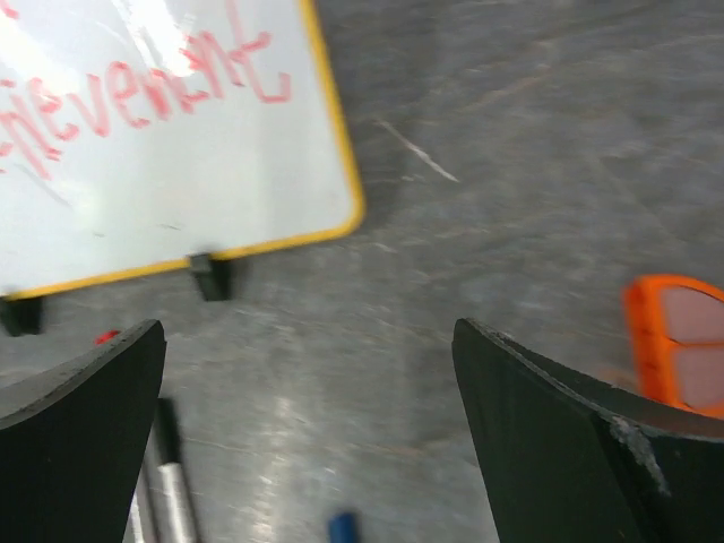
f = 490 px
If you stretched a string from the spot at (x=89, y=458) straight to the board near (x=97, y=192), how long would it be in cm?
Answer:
21.8
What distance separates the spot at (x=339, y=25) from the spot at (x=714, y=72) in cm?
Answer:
22.3
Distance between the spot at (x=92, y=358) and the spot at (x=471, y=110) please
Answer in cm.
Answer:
26.5
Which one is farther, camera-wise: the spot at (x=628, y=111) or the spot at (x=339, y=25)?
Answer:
spot at (x=339, y=25)
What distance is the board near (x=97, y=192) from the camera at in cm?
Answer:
26.9
